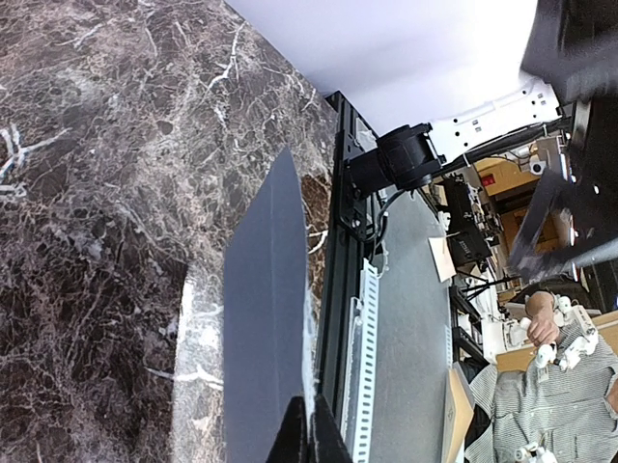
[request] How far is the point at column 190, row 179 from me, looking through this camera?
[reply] 285 millimetres or so.
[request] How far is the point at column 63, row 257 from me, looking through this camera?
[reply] 180 millimetres or so.
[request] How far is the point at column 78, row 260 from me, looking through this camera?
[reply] 188 millimetres or so.
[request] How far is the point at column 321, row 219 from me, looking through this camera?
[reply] 428 millimetres or so.
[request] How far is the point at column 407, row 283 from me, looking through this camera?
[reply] 585 millimetres or so.
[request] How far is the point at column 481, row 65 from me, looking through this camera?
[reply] 531 millimetres or so.
